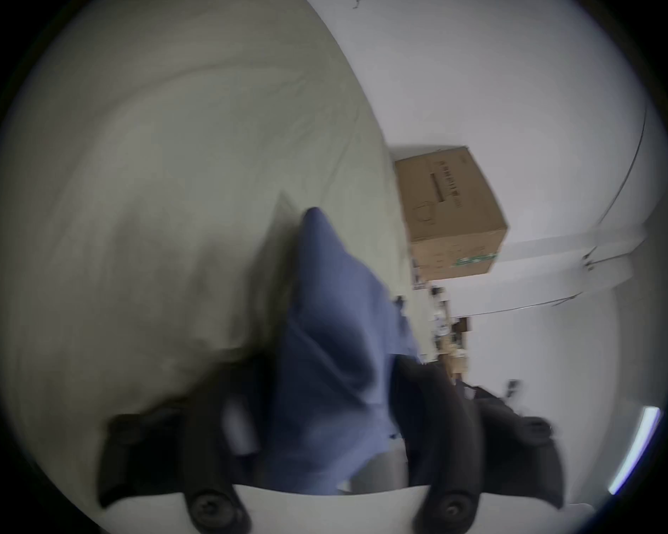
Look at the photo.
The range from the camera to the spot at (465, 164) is 0.870 metres.
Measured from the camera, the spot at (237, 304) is 0.083 metres away.
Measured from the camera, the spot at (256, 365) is 0.086 metres away.
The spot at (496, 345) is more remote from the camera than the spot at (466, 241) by 1.464 metres.
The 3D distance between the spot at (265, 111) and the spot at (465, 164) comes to 1.187 metres.
